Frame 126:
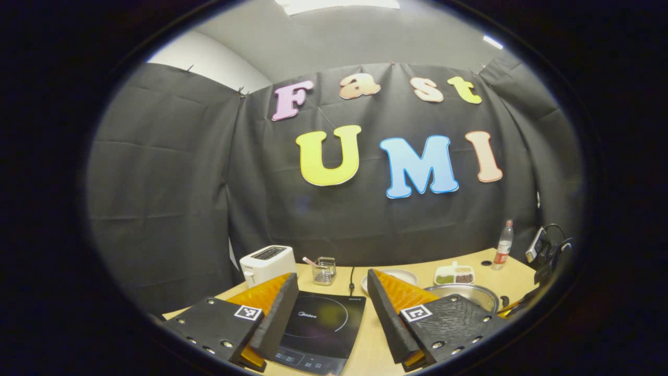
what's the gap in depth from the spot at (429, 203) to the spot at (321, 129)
0.148 m
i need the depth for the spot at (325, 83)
0.890 m
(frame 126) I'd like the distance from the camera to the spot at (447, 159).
0.680 m
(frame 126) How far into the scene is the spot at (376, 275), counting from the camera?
0.134 m
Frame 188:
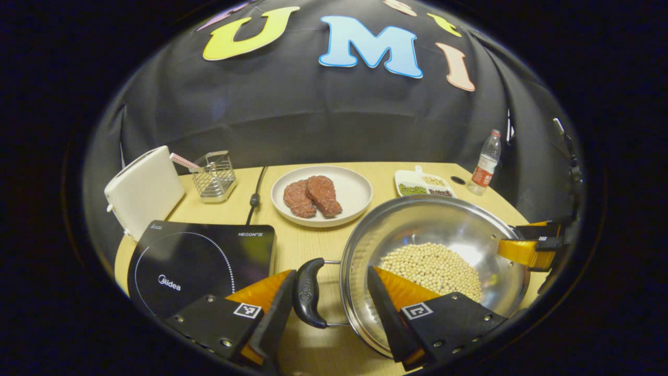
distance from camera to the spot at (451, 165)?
0.578 m
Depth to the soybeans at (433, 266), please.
0.197 m
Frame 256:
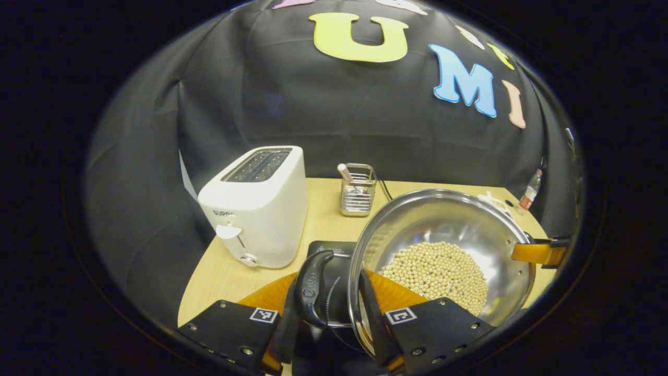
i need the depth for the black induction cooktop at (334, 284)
0.193 m
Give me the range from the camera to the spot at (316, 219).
0.404 m
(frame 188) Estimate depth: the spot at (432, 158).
0.590 m
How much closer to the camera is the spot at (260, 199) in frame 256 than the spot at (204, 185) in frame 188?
0.159 m
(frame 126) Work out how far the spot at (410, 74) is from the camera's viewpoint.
0.735 m
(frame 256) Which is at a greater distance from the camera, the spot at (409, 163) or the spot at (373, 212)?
The spot at (409, 163)
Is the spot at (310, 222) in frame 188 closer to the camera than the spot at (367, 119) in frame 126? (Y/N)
Y
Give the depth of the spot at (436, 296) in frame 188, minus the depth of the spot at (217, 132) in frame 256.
-0.373 m
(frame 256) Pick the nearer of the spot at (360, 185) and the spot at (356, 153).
The spot at (360, 185)
